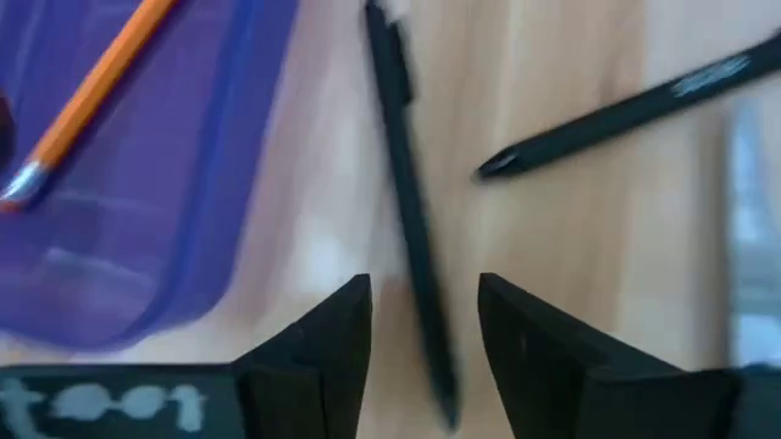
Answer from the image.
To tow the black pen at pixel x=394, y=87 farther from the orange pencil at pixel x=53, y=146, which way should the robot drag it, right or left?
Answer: right
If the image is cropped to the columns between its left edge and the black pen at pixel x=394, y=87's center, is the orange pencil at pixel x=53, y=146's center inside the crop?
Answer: yes
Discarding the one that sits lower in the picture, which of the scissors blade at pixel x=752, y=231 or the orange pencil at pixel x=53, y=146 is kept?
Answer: the orange pencil
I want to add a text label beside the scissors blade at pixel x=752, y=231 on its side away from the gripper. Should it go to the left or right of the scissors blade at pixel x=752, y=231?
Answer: right
